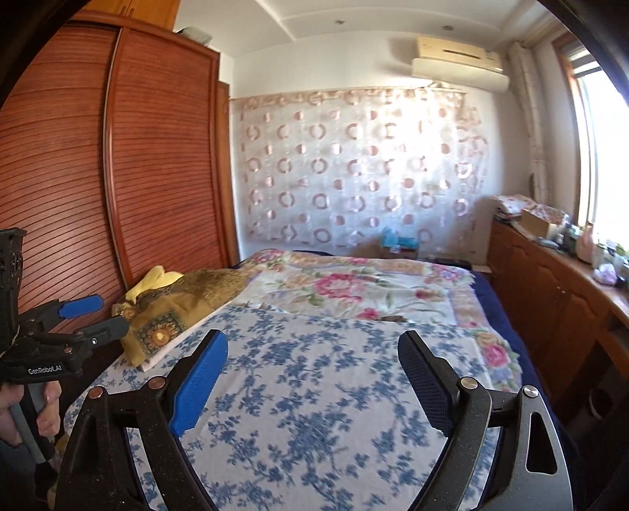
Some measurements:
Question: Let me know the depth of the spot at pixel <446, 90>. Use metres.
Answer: Maybe 1.35 m.

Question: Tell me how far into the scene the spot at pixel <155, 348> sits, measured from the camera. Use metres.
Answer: The depth is 0.37 m.

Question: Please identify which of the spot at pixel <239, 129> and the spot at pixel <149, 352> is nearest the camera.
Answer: Looks like the spot at pixel <149, 352>.

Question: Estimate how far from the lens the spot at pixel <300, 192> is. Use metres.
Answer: About 2.05 m from the camera.

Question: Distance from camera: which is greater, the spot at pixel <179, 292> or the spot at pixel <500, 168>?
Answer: the spot at pixel <500, 168>

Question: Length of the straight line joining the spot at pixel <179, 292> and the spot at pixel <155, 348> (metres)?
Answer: Around 0.14 m.

